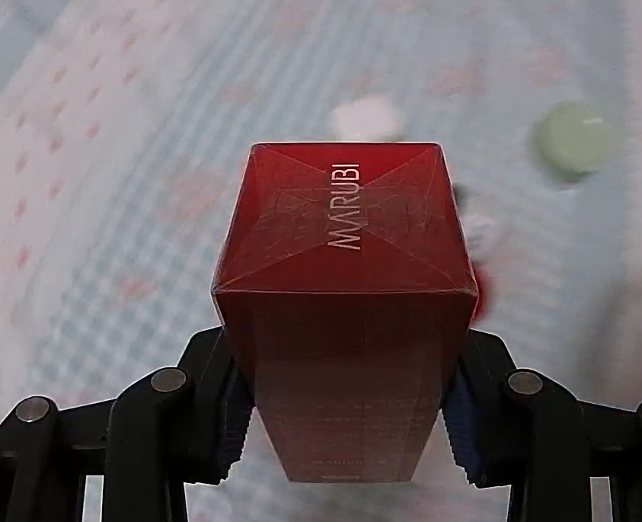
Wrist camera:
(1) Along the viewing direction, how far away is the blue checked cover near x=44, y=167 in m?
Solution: 0.321 m.
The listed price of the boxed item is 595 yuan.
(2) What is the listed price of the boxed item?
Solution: 595 yuan
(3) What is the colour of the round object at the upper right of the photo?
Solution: Light green
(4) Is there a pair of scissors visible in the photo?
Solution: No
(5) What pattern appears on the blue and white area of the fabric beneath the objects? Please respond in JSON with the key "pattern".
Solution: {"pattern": "checked"}
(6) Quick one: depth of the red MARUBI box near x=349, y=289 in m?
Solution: 0.060 m.
